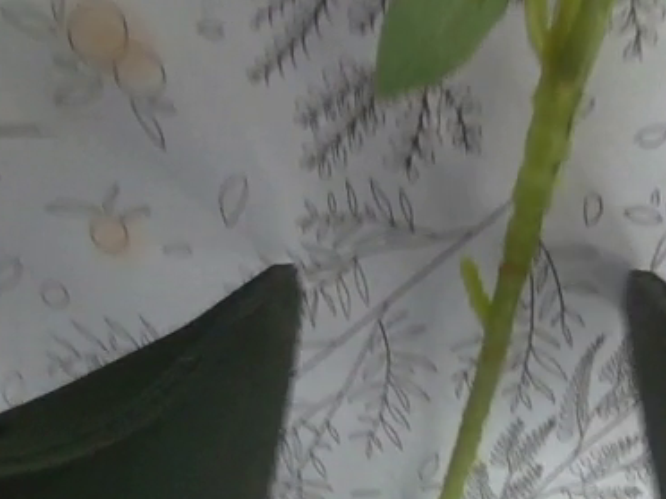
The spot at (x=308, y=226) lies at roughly 15.7cm from the camera.
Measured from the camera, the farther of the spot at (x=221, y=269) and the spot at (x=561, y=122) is the spot at (x=221, y=269).
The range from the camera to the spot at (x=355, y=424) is 18.0cm.
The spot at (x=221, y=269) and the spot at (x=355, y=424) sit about 4.7cm from each other.
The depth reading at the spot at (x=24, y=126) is 16.2cm.
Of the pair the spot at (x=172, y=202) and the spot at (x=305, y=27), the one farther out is the spot at (x=172, y=202).
